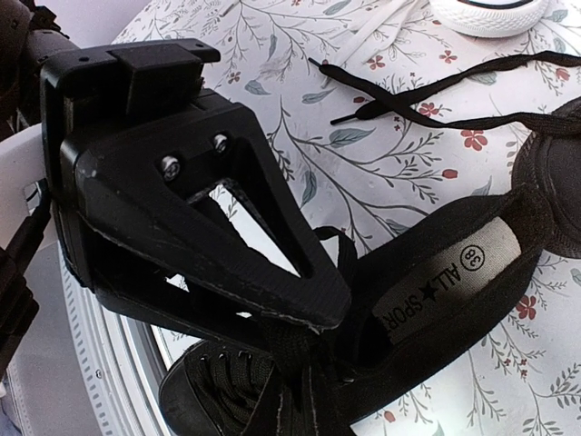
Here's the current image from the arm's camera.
Scanning this photo from top to bottom, which of the dark shoe located at (547, 163) or the printed insole located at (438, 286) do you reach last?
The printed insole

True or false: from the camera, it is false that the dark shoe located at (547, 163) is right of the printed insole located at (438, 286)?
False

Turning the image 90 degrees counterclockwise, in which half would the printed insole located at (438, 286) land, bottom or top?
Top

